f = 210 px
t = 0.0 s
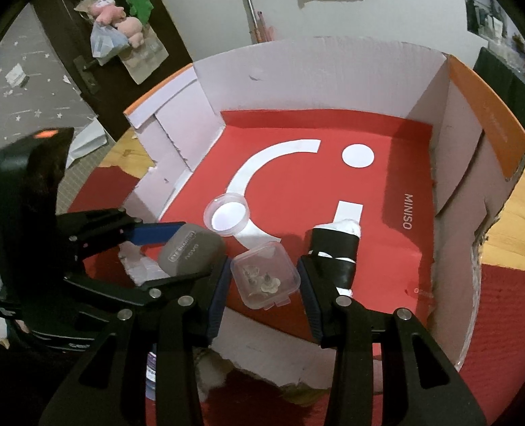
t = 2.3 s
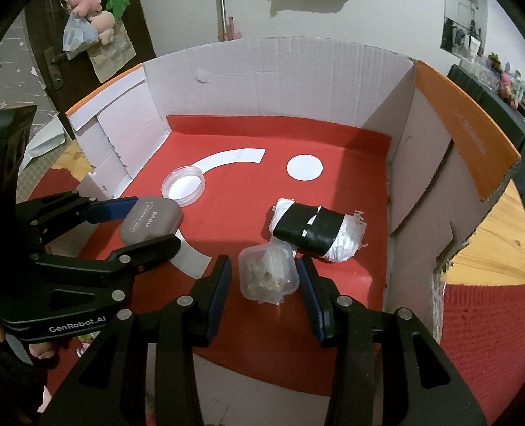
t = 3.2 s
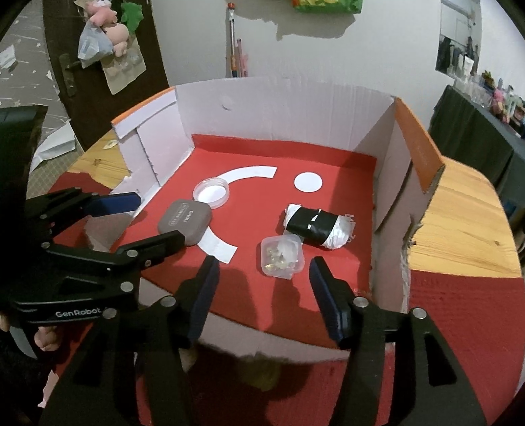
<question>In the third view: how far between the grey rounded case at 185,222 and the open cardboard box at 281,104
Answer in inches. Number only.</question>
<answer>6.5</answer>
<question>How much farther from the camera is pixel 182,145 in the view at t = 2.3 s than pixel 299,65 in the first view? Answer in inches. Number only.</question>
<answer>2.4</answer>
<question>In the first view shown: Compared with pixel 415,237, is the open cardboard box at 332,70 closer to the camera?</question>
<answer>No</answer>
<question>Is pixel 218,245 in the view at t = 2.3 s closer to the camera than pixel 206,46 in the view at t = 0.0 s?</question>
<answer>Yes</answer>
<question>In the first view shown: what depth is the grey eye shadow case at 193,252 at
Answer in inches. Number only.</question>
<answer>5.6</answer>
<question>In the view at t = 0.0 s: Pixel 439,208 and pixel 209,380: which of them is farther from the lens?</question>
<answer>pixel 439,208</answer>
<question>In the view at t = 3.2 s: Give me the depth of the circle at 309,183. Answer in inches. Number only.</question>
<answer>9.2</answer>
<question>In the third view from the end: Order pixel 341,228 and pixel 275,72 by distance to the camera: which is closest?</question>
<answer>pixel 341,228</answer>
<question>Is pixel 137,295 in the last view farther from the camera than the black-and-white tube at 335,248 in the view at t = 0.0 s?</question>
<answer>No</answer>
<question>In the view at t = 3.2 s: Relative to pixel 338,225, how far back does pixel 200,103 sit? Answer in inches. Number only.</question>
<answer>2.9</answer>
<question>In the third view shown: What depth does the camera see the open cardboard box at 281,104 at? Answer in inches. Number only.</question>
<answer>8.5</answer>
